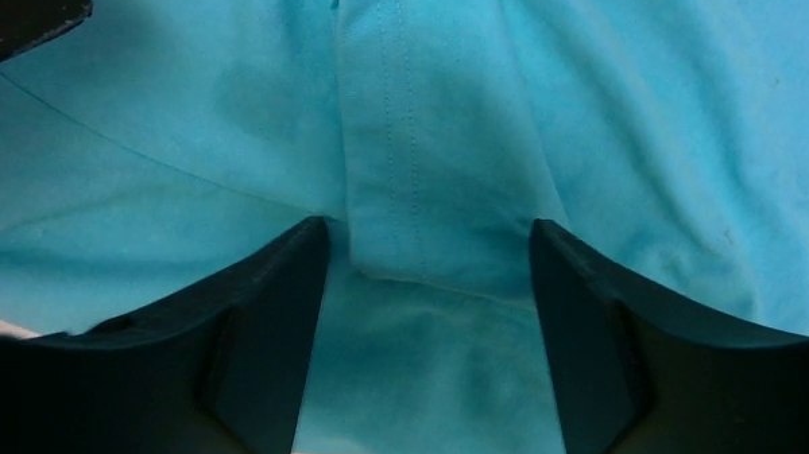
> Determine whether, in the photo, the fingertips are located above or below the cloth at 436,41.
below
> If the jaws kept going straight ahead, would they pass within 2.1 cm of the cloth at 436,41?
no
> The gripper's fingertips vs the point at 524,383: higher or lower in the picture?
higher
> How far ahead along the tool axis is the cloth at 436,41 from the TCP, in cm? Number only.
3.7
